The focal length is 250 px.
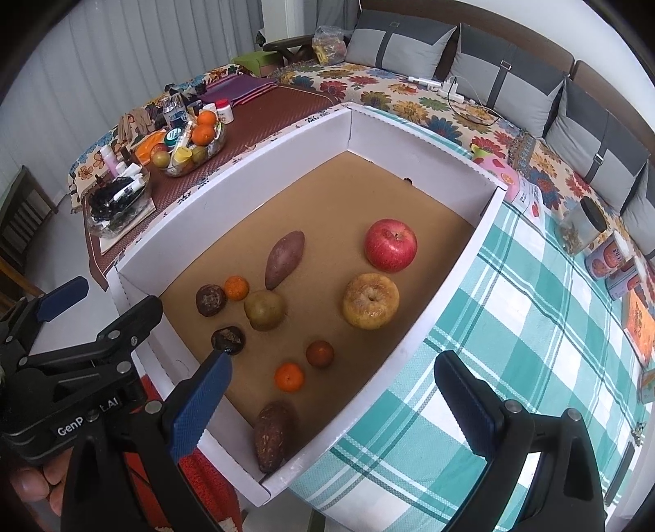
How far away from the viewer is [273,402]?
0.27 metres

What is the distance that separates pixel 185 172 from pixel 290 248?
481 millimetres

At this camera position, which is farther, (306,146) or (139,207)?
(139,207)

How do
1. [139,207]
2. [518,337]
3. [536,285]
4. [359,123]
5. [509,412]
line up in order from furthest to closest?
[139,207] → [359,123] → [536,285] → [518,337] → [509,412]

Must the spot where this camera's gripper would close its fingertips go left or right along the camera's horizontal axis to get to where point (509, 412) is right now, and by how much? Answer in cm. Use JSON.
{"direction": "right", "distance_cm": 6.0}

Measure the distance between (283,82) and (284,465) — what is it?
1.43m

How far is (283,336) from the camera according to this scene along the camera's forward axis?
302mm

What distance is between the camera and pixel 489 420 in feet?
0.20

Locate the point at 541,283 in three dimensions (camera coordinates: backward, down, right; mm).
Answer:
(-336, 4, 376)

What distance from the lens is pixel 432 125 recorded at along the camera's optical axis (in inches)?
28.67

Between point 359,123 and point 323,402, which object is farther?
point 359,123

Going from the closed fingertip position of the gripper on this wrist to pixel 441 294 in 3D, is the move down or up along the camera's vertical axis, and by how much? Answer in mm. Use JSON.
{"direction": "up", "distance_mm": 25}

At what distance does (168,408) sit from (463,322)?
344 mm

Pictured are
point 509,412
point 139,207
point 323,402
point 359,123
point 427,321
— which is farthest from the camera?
point 139,207

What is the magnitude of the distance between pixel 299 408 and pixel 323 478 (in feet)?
0.31

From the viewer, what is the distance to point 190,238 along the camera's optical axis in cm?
31.3

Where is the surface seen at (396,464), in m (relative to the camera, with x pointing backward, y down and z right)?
(-0.233, 0.215, 0.076)

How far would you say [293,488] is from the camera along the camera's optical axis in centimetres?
22.0

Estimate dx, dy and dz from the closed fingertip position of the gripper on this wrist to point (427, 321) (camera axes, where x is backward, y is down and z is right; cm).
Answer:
(-8.2, -0.1, 8.4)

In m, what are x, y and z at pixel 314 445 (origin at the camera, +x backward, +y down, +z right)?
(-0.163, 0.125, -0.013)

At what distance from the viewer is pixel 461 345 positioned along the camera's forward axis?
29.8 cm

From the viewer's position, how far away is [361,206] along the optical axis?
0.39 m

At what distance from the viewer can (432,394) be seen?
0.27 meters

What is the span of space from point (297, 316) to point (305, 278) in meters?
0.05

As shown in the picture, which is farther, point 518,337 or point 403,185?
point 403,185

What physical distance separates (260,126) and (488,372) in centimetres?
85.1

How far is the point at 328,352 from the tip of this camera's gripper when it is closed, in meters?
0.15
